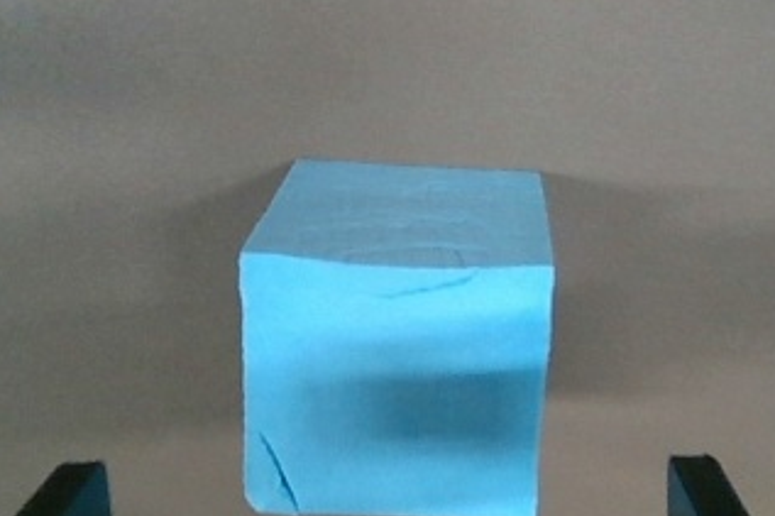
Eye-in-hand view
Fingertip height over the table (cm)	7.9
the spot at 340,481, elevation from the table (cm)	5.8
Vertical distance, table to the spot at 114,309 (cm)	0.0
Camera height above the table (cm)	22.0
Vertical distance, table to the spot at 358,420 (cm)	5.8
